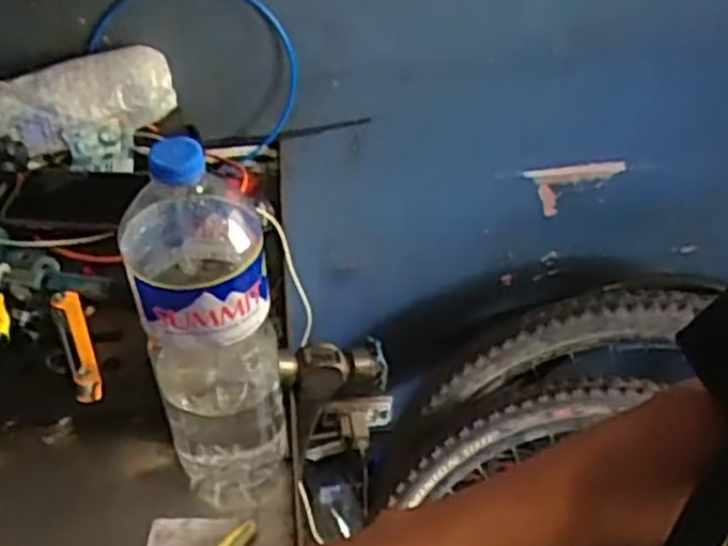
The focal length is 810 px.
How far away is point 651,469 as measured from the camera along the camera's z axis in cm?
43.3

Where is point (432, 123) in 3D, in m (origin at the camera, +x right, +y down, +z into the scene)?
(0.082, -0.179, 0.970)

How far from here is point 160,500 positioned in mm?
643

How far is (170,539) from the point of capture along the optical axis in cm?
61.5

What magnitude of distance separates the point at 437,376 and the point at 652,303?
394 millimetres

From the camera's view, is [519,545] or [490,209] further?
[490,209]

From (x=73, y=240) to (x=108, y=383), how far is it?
169mm

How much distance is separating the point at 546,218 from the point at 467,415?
11.71 inches

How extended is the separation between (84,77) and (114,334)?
0.279 metres

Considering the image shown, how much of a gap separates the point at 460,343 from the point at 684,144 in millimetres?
448

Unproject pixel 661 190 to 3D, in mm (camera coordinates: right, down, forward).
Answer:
(395, -109, 1088)

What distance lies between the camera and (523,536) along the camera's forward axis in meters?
0.428

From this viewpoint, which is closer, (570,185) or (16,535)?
(16,535)

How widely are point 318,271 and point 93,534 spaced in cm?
56.1

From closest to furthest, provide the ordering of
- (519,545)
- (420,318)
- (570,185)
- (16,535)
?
(519,545) → (16,535) → (570,185) → (420,318)

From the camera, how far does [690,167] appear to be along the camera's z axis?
105.8 centimetres

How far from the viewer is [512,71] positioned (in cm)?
88.2

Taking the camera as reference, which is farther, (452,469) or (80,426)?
(452,469)

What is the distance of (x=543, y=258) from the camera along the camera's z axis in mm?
1158

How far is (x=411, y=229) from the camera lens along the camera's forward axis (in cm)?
109.3

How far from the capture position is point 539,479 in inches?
17.59

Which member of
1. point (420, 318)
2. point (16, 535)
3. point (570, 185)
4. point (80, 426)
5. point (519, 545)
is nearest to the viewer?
point (519, 545)

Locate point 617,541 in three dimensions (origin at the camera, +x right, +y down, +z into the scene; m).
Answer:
(0.133, 0.141, 0.430)
